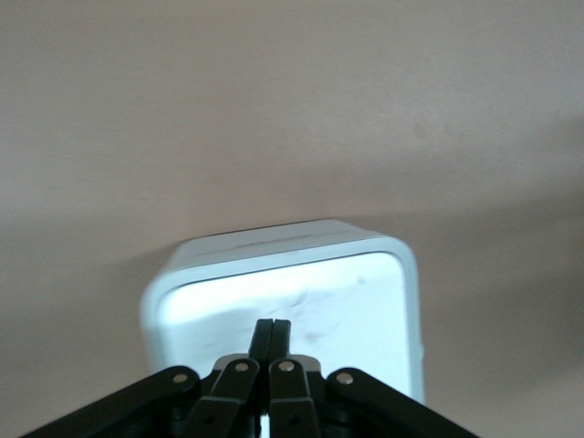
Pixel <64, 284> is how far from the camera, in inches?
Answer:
10.6 in.
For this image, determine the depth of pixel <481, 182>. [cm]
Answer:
33.1 cm.
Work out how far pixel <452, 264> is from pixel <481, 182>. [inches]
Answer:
3.2 in.
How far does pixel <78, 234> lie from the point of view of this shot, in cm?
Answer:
26.7 cm.
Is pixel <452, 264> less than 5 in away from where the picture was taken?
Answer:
Nope.
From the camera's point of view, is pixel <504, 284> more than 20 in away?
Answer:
Nope.
